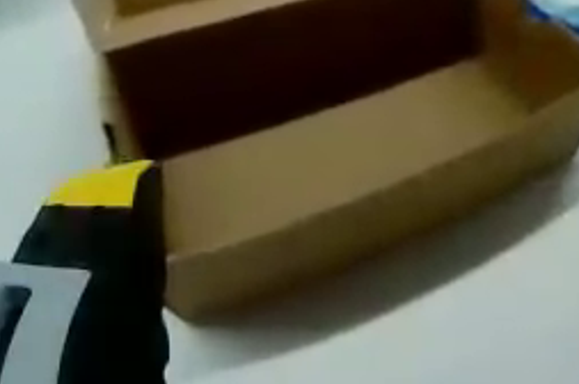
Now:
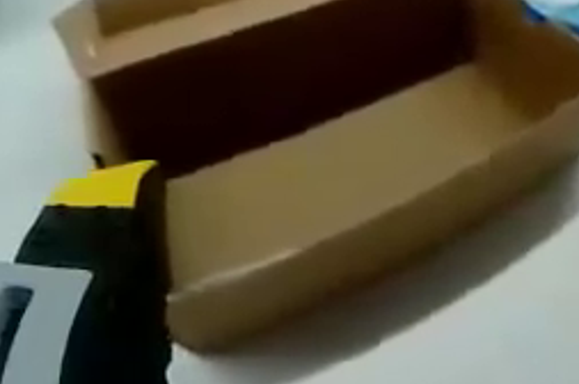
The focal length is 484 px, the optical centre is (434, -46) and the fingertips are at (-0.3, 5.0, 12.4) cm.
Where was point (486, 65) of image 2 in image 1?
[490, 60]
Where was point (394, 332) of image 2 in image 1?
[391, 308]
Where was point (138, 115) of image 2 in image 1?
[149, 90]
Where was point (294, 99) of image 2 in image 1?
[301, 83]
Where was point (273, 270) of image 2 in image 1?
[273, 244]
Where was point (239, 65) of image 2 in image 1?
[249, 46]
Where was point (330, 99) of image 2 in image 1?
[337, 85]
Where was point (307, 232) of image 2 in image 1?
[307, 210]
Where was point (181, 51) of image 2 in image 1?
[194, 31]
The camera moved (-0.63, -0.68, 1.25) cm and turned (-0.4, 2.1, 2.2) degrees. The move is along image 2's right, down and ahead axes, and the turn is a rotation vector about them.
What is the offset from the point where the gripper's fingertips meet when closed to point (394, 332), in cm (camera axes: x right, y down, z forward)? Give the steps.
Same point in image 1: (391, 308)
Lens distortion: too large to triangulate
Depth ≈ 20.5 cm
Right of the camera ≈ -2.2 cm
Down from the camera ≈ 20.8 cm
Offset = (right, down, depth) - fingertips = (-2.2, 20.8, 20.5) - (-0.3, 5.0, 12.4) = (-1.9, 15.8, 8.1) cm
If I closed now, would that point be between the fingertips? no
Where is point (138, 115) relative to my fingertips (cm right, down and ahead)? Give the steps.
Same point in image 1: (149, 90)
Lens distortion: too large to triangulate
Depth ≈ 25.3 cm
Right of the camera ≈ -18.8 cm
Down from the camera ≈ 10.2 cm
Offset = (right, down, depth) - fingertips = (-18.8, 10.2, 25.3) - (-0.3, 5.0, 12.4) = (-18.5, 5.2, 12.9) cm
If I closed now, would that point be between the fingertips? no
